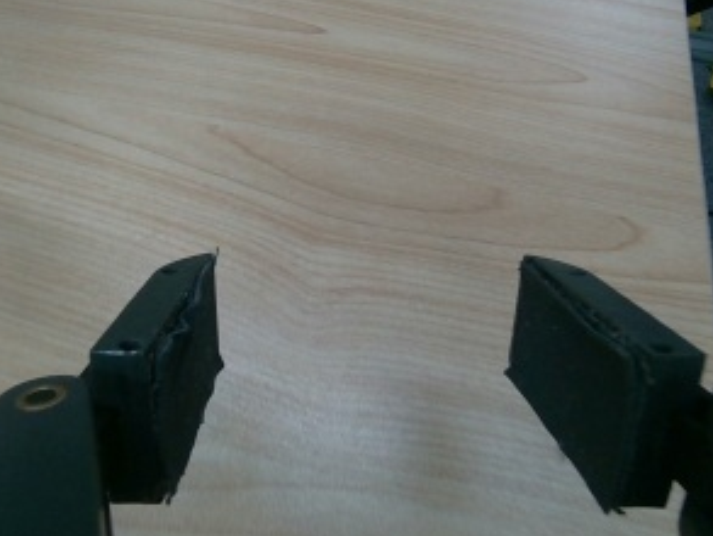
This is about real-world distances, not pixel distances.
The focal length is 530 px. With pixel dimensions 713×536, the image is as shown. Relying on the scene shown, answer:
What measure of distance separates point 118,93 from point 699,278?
19.4 centimetres

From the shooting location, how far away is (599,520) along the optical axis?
130 millimetres

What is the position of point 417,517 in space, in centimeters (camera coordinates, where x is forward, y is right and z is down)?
(12.7, 1.4, 5.9)

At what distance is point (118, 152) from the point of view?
0.544 ft

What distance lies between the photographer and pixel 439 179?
17.1 centimetres

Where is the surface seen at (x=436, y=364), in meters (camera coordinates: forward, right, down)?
(0.144, 0.021, 0.026)

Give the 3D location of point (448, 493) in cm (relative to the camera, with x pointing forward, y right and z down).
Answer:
(13.0, 2.2, 5.4)

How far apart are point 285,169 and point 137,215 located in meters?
0.05

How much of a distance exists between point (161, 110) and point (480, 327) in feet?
0.41

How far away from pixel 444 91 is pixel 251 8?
0.268ft

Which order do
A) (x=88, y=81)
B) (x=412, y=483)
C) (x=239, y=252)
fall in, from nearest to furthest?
(x=412, y=483) < (x=239, y=252) < (x=88, y=81)

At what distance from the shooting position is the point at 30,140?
166 mm

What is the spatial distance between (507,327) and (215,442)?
0.08 m

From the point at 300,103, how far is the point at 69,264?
3.58 inches

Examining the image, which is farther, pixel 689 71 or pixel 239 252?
pixel 689 71

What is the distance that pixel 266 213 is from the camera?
16.0cm

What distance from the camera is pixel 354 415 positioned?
0.14m

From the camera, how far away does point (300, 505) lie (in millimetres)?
125

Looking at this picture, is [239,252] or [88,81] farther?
[88,81]

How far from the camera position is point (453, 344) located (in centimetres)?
14.7

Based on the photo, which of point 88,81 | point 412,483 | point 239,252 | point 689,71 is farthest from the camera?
point 689,71

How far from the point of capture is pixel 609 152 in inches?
7.13

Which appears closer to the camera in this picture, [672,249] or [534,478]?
[534,478]
